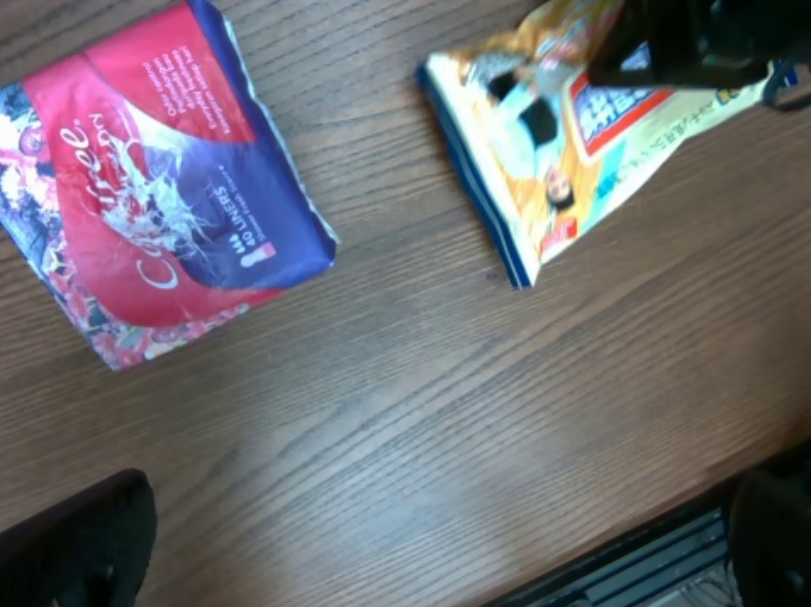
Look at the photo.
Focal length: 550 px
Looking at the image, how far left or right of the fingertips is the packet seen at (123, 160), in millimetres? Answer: left 130 millimetres
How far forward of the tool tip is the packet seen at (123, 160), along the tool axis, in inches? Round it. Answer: 6 inches
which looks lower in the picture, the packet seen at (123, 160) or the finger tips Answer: the finger tips
